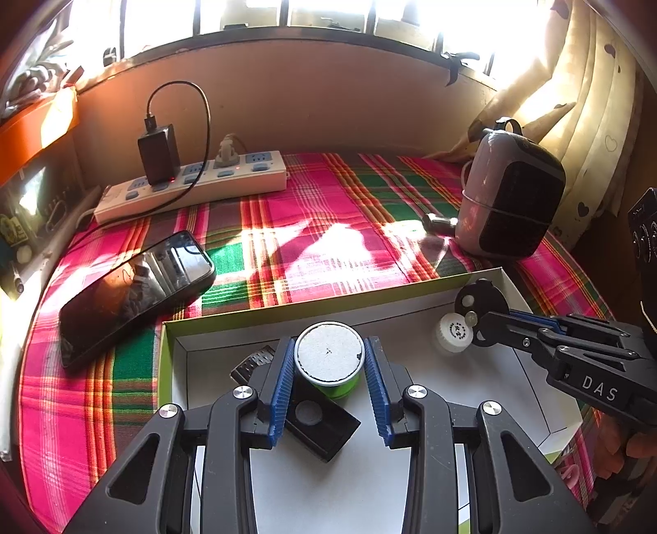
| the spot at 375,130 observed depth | 39.0 cm |
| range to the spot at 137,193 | 22.4 cm |
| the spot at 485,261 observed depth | 22.8 cm |
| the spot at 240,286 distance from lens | 18.1 cm |
